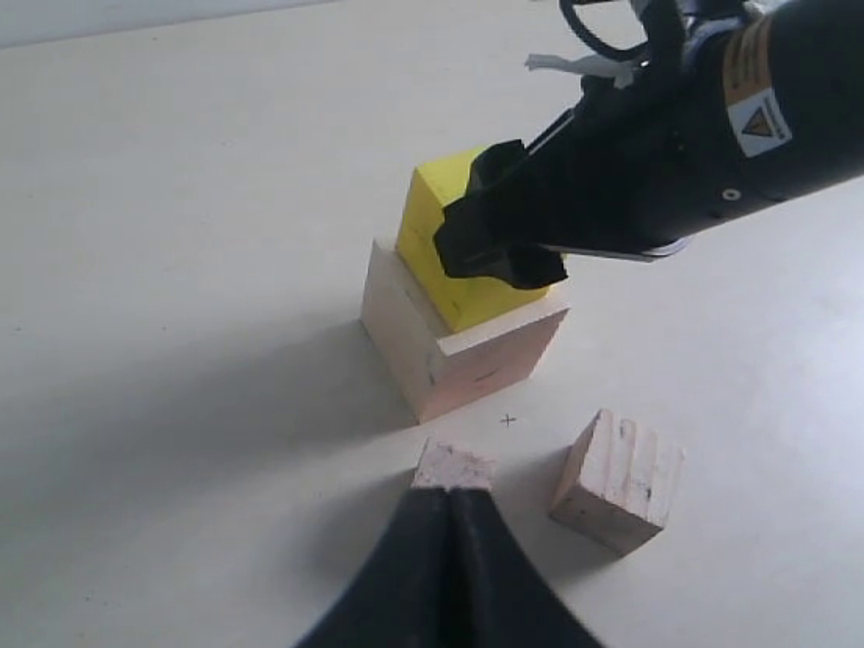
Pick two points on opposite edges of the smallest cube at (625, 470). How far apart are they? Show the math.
Physical size ≈ 6.6 cm
Opposite edges: (593, 539), (645, 428)
Size in pixels = √((645 − 593)² + (539 − 428)²) = 123 px
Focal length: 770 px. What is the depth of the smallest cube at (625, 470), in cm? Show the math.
Distance = focal length × physical size ÷ size in pixels = 770 × 6.6 ÷ 123 = 41.3 cm
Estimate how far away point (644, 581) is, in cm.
42.1
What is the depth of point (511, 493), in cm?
43.2
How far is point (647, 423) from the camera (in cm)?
47.3
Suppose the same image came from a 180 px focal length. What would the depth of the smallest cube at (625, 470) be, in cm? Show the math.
Distance = focal length × physical size ÷ size in pixels = 180 × 6.6 ÷ 123 = 9.7 cm
